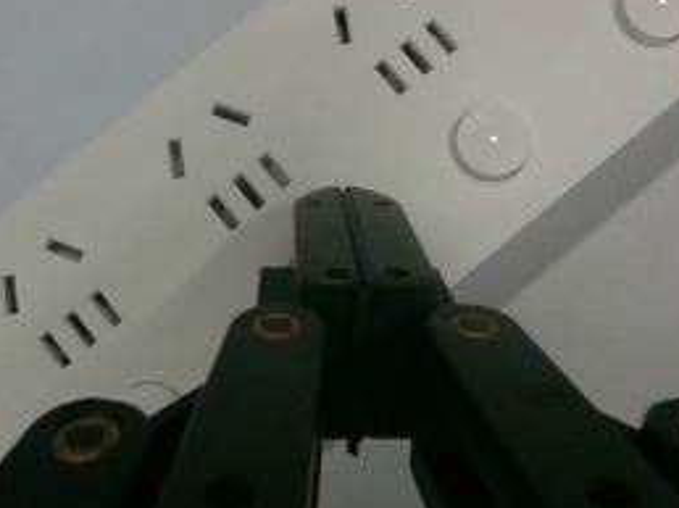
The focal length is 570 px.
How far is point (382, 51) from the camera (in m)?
0.112
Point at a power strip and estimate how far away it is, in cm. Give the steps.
Location: (440, 75)
Edge pixels: (259, 11), (467, 269)
Size in the image = √((467 − 259)² + (269 − 11)²) = 331 px
Physical size ≈ 6.5 cm
Distance = focal length × physical size / size in the image = 570 × 6.5 / 331 = 11.2 cm
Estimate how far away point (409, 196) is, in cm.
11.0
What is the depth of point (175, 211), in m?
0.111
